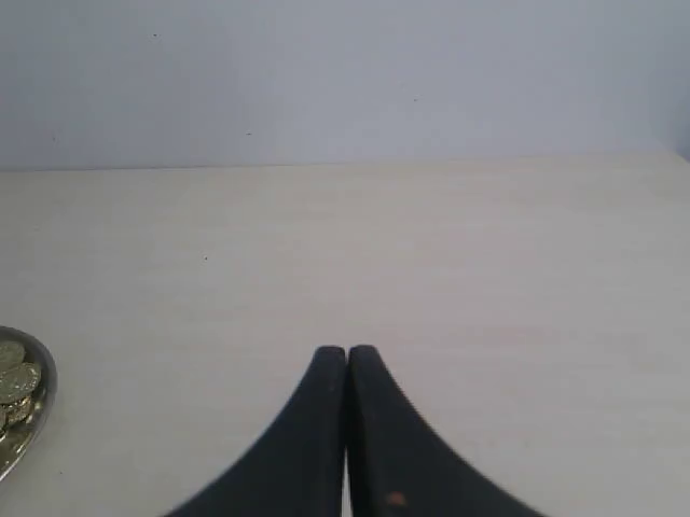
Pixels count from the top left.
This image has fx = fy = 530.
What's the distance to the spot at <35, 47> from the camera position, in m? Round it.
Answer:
Depth: 0.59 m.
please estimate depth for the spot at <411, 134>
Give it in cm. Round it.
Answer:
The spot at <411, 134> sits about 65 cm away.
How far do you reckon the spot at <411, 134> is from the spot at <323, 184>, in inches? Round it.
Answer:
My estimate is 5 in.
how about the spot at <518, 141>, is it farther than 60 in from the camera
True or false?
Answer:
false
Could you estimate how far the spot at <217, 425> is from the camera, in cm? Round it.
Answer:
I'd estimate 33 cm.
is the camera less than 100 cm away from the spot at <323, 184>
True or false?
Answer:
true
